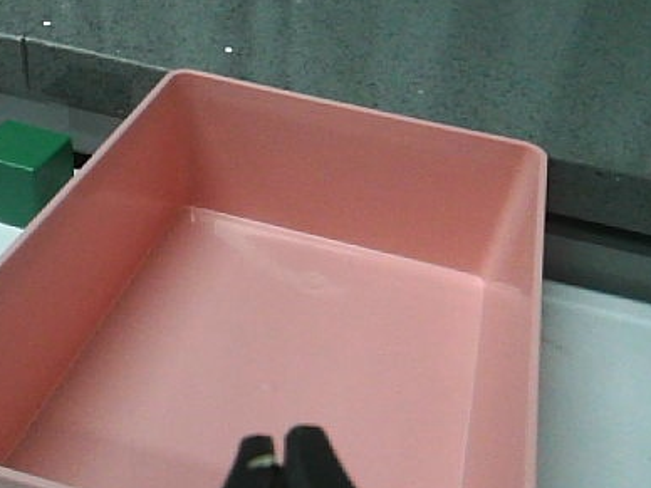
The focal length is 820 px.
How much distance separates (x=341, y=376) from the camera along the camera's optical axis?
46.8 centimetres

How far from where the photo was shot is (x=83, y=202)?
423mm

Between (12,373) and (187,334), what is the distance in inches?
4.59

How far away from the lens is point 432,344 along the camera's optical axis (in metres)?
0.502

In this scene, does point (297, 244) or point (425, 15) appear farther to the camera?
point (425, 15)

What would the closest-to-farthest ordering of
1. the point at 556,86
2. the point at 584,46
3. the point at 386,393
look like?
the point at 386,393
the point at 556,86
the point at 584,46

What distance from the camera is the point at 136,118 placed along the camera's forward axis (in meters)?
0.472

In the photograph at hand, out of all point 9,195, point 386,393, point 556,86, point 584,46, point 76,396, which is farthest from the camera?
point 584,46

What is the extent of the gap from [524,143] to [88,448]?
12.13 inches

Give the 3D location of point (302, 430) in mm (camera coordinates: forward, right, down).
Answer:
(114, -3, 26)

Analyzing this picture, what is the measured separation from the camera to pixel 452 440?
0.443 m

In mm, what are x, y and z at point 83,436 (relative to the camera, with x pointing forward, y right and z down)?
(406, -121, 97)

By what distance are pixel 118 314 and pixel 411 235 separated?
7.91 inches

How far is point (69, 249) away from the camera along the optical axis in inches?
16.38

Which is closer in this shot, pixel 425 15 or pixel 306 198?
pixel 306 198

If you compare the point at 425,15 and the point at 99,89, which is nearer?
the point at 99,89

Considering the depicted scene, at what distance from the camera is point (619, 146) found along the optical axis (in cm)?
54.8

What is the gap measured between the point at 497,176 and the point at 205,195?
19.6 centimetres

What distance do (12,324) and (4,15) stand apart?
0.290 metres

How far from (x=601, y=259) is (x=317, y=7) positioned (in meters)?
0.297

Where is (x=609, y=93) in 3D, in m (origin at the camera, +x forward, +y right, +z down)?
(0.616, 0.204, -0.108)

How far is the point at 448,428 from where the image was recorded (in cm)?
44.9

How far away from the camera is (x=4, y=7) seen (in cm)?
58.1
